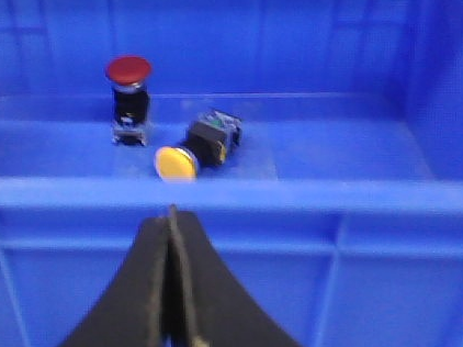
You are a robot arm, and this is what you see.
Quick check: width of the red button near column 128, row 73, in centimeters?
Roughly 3.9 centimeters.
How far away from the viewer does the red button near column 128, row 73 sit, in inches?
Roughly 17.7 inches.
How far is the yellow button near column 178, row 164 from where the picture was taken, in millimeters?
Roughly 431 millimeters.
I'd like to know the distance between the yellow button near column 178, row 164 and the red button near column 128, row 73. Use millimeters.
Roughly 86 millimeters.
